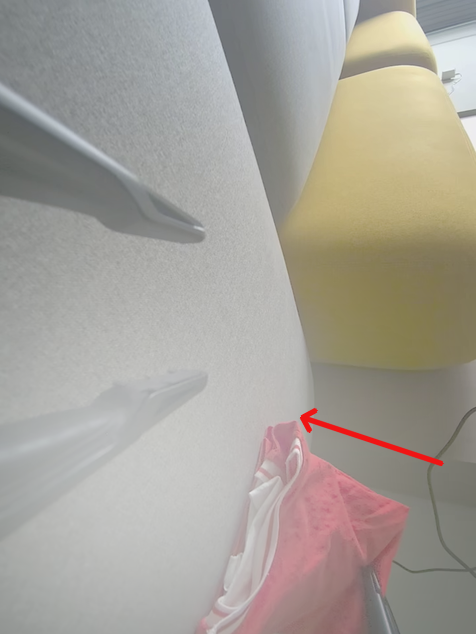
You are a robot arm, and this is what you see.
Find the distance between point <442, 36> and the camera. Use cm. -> 198.0
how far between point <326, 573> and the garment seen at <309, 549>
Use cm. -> 3.1
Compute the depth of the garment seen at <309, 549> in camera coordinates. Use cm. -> 25.3
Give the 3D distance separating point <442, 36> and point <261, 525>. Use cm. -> 302.8
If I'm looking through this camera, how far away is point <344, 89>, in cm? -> 96.4
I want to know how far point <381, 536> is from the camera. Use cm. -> 28.8
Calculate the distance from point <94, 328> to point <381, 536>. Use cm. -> 30.7
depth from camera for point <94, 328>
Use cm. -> 14.0
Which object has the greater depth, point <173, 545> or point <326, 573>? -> point <326, 573>
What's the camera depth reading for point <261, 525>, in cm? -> 25.3
